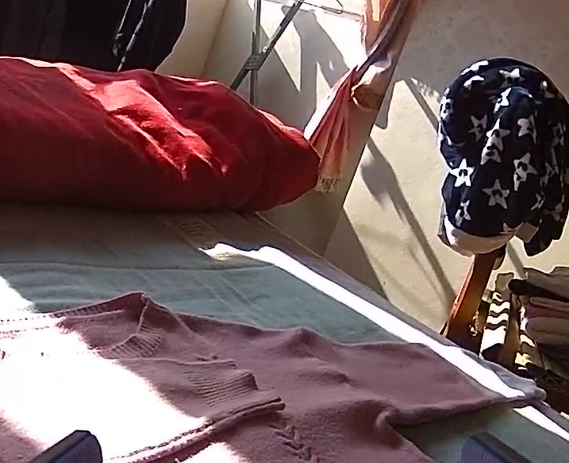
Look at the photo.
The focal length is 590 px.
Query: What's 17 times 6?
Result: 17 times 6 is 102.
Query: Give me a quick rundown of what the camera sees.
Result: A pinkish-mauve knit sweater is spread out in the foreground on a pale blue-green cover, with a big red fabric bundle behind it. On the right, a dark cloth with white stars hangs over a wooden post near a stack of folded fabrics. Strong sunlight throws bright patches and shadows across the scene.
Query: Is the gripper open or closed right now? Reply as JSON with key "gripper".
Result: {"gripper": "open"}
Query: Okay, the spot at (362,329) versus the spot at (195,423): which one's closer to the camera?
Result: The spot at (195,423)
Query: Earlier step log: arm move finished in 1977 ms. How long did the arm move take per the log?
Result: 1977 ms
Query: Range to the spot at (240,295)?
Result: 26.8in
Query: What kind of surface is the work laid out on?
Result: It's a flat, bed-like surface with a pale blue-green cloth cover.
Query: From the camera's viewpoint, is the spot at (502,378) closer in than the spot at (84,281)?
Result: No
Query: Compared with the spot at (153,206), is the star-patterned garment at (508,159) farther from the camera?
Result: Yes
